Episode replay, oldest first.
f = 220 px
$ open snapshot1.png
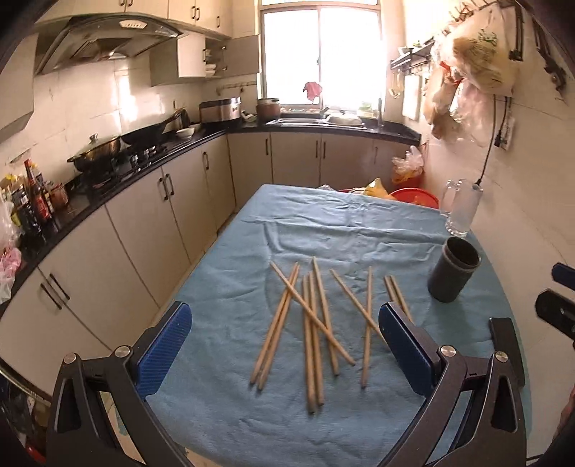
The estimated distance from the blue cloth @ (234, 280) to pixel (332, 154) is 1348 mm.
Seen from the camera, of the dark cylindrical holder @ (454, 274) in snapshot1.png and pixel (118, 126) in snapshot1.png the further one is pixel (118, 126) in snapshot1.png.
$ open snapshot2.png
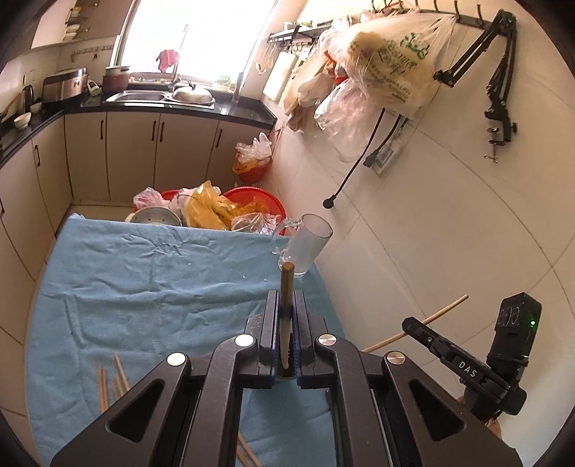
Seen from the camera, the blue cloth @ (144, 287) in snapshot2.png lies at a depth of 373 mm.
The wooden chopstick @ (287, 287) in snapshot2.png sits 110 mm from the camera.
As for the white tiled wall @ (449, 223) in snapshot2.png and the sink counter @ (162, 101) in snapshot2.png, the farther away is the sink counter.
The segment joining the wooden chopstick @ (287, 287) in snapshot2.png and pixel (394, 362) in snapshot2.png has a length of 64 mm.
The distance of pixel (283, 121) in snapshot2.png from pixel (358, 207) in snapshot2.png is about 800 mm.
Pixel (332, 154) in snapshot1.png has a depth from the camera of 1470 mm.
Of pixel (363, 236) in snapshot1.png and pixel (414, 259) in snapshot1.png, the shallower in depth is pixel (414, 259) in snapshot1.png.
